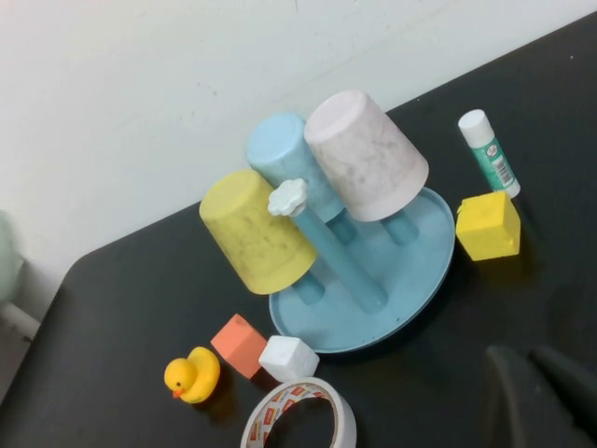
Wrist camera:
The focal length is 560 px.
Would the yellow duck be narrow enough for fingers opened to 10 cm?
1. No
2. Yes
2
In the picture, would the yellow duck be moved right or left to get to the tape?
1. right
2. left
1
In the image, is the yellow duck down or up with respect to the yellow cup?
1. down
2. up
1
